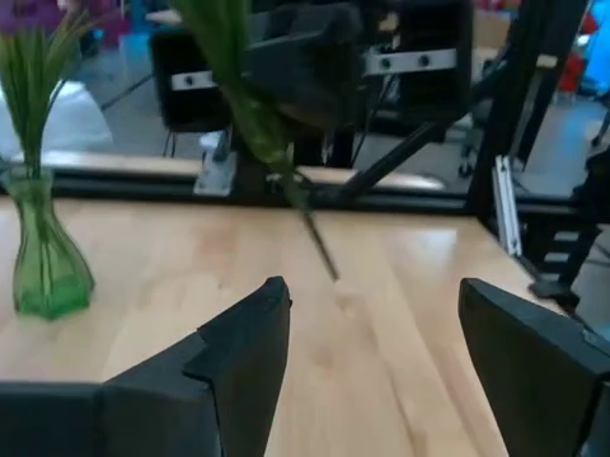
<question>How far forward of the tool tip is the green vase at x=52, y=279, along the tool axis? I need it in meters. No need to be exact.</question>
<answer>0.23</answer>
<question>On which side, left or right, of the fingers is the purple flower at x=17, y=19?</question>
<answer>left</answer>
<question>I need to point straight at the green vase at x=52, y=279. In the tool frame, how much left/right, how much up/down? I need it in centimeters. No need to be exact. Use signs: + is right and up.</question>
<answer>(-26, -11)</answer>
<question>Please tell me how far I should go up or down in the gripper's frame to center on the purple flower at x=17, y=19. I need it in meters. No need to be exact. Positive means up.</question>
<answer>0.10</answer>
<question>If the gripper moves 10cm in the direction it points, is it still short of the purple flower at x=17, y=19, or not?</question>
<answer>yes</answer>
